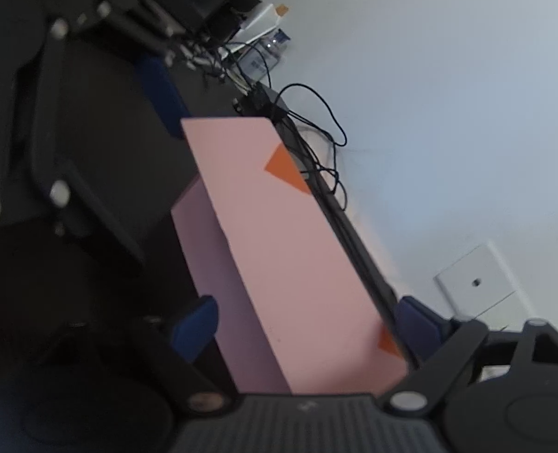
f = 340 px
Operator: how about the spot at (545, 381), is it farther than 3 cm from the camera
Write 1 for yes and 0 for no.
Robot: 1
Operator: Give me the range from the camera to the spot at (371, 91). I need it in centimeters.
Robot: 56.7 cm
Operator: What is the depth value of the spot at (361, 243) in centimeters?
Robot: 51.5 cm
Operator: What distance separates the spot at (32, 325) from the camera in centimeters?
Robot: 12.8 cm
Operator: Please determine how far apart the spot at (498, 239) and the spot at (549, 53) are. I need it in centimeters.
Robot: 33.3 cm
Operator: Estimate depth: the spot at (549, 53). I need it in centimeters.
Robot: 37.5 cm
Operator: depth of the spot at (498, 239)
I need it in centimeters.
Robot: 42.3 cm
